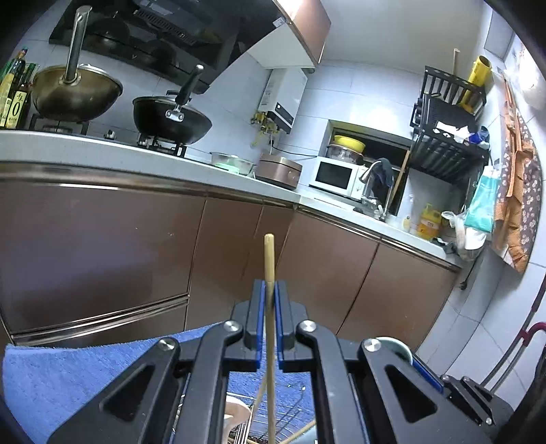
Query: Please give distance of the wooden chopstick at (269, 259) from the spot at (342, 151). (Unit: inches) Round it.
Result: Looks like 63in.
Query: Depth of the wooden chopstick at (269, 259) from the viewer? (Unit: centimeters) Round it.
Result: About 13cm.
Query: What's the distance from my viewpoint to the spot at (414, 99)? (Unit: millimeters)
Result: I'd say 1126mm.
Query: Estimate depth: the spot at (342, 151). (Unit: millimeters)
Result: I'd say 1482mm.
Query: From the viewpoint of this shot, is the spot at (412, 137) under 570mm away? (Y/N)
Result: N
